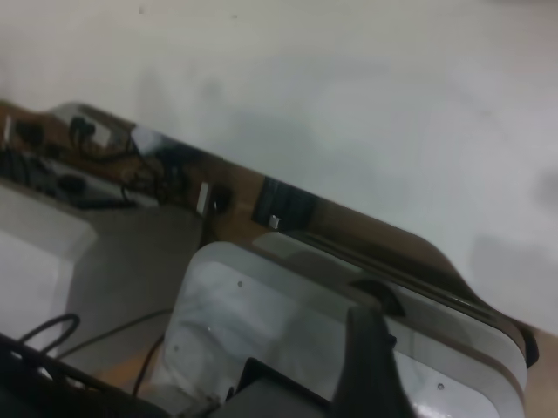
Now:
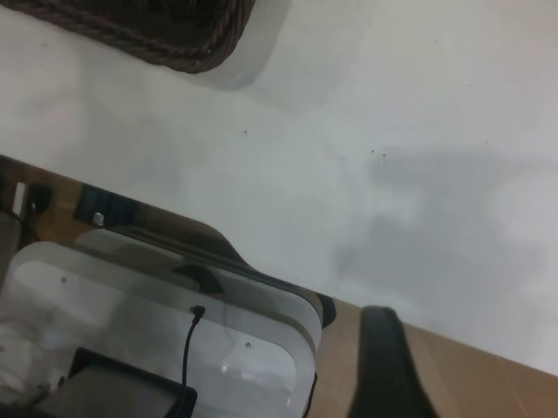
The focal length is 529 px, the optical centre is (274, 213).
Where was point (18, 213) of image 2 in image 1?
[201, 212]
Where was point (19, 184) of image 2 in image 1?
[203, 183]
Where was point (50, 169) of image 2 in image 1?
[236, 161]
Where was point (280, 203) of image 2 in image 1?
[534, 215]
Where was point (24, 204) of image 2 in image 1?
[207, 203]
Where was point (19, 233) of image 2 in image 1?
[201, 232]
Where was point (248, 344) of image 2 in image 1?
[440, 385]
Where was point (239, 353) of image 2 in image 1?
[429, 394]
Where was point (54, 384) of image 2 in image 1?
[223, 396]
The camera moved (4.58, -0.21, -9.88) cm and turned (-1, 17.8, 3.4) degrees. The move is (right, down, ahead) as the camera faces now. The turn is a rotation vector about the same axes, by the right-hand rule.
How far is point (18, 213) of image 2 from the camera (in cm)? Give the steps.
Same point in image 1: (201, 212)
Lens distortion: small
Without the rotation = (201, 212) rotated by (1, -17.8, -3.4) degrees = (20, 212)
Disparity in x = 20 - 18 = 2 px, too small to triangulate
Depth: about 142.8 cm
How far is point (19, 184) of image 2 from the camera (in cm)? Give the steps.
Same point in image 1: (203, 183)
Lens distortion: small
Without the rotation = (203, 183) rotated by (1, -17.8, -3.4) degrees = (20, 180)
Disparity in y = 180 - 184 = -4 px, too small to triangulate
Depth: about 141.6 cm
